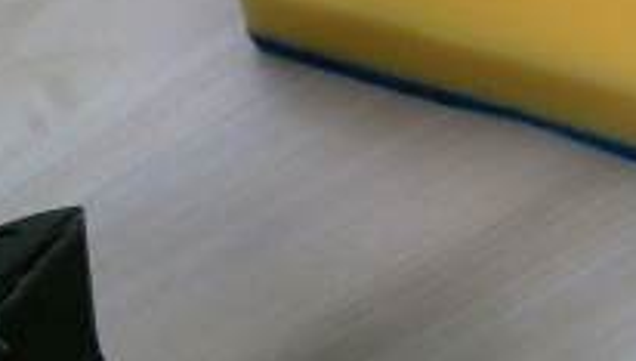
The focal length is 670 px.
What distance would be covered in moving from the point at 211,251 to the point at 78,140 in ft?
0.136

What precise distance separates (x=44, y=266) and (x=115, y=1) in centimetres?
10.3

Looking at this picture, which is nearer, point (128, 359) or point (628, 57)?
point (628, 57)

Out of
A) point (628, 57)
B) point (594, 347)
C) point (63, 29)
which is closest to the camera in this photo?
point (628, 57)

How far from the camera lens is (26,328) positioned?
7.6cm

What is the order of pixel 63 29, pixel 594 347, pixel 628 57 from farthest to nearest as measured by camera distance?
pixel 63 29 → pixel 594 347 → pixel 628 57

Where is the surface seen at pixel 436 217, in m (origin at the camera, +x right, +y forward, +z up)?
(0.027, 0.150, -0.008)

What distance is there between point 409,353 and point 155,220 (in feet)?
0.210

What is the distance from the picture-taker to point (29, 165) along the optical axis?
15.8 centimetres

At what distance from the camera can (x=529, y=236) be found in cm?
14.8

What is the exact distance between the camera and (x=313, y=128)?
0.512ft

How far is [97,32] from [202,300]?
0.070 m

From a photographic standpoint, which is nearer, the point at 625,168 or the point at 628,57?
the point at 628,57

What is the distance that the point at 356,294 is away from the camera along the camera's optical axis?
0.147 metres

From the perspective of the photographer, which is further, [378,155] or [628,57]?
[378,155]

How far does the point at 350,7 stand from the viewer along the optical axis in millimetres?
128

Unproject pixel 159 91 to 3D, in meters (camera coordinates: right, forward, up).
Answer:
(-0.037, 0.160, 0.021)

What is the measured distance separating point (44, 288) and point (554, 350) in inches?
4.20

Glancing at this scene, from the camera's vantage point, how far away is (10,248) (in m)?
0.080

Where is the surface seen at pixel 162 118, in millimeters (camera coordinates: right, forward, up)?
(-36, 159, 14)

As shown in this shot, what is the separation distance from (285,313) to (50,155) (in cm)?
6.6

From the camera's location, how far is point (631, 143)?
14.2cm

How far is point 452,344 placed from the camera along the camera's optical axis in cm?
14.3
